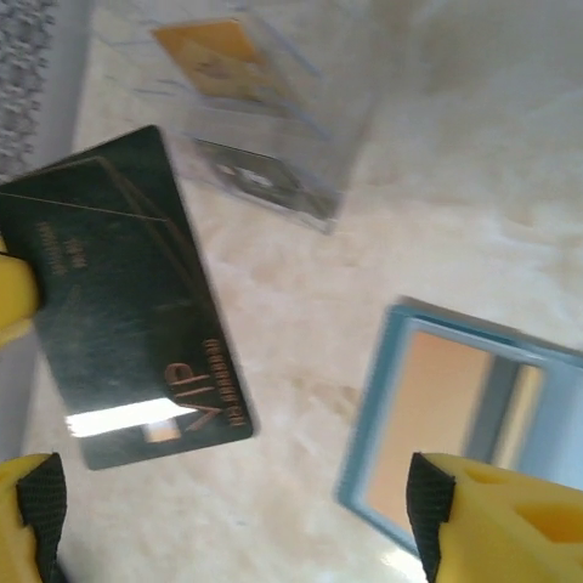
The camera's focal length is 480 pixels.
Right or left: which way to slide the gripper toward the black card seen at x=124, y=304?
left
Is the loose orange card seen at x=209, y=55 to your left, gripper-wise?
yes
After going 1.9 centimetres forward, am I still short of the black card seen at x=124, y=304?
yes
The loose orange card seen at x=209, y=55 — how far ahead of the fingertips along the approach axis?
0.198 metres
